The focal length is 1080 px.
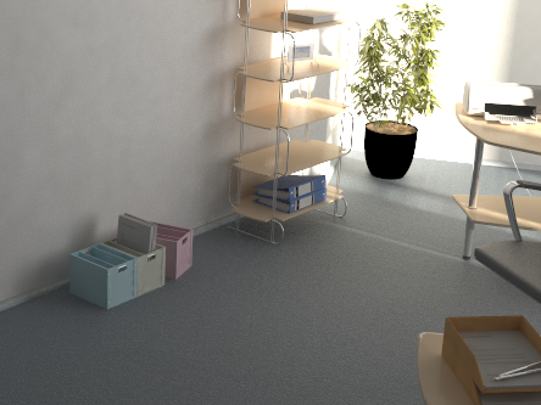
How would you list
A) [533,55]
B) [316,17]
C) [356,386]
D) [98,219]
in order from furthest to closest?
[533,55], [316,17], [98,219], [356,386]

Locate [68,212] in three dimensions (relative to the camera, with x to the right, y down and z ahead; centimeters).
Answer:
(-93, 4, 497)

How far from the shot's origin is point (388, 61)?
656 cm

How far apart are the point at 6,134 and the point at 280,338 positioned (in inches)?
57.3

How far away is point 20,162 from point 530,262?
2171 millimetres

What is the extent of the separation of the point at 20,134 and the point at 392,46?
286 centimetres

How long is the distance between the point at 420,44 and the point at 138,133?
2.21m

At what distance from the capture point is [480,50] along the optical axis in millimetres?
6956

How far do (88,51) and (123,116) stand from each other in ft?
1.34

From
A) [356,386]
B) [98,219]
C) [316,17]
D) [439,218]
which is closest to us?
[356,386]

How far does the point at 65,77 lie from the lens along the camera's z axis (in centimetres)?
473

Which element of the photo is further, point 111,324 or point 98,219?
point 98,219

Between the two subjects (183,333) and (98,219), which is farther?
(98,219)

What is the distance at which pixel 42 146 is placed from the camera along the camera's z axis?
15.5 ft

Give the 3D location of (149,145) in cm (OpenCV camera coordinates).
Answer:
(-59, -28, 528)

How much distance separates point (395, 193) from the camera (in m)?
6.52

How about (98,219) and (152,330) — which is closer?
(152,330)

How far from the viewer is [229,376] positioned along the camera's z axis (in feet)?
14.2

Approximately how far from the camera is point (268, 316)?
15.9ft

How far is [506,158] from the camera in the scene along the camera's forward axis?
7.16 metres

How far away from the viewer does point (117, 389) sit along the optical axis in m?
4.19

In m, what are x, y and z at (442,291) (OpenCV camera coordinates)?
(0.83, 0.42, 5.22)

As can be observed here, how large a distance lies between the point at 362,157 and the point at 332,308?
92.6 inches
